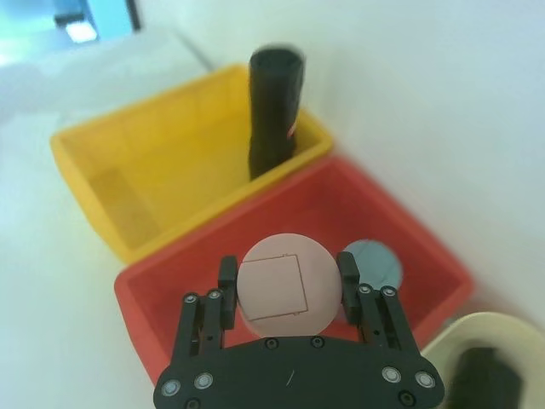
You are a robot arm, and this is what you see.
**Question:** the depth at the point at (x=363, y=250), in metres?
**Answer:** 0.267

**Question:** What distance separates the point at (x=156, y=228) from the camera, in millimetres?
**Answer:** 361

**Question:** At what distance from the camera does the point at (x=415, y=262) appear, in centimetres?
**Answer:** 30.8

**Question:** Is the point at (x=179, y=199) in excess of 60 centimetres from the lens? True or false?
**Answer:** False

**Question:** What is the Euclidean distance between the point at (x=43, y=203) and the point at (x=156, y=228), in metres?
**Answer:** 0.132

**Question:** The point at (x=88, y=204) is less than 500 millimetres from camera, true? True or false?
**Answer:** True

